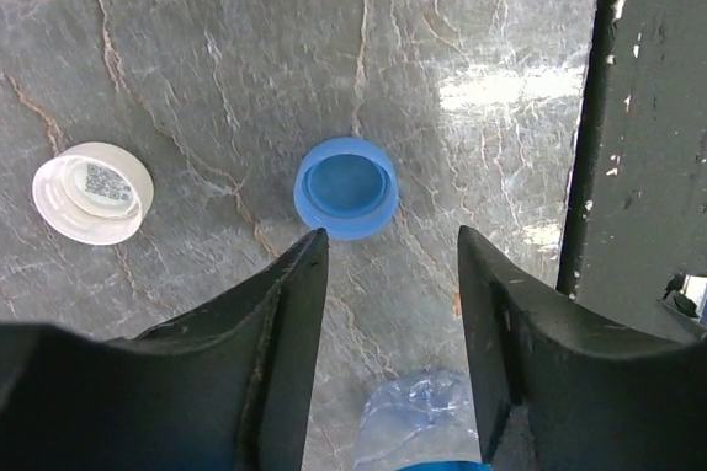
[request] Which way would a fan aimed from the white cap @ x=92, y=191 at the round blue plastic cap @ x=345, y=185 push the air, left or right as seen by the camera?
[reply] Right.
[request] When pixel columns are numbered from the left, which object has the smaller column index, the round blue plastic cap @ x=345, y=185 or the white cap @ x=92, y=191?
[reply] The white cap.
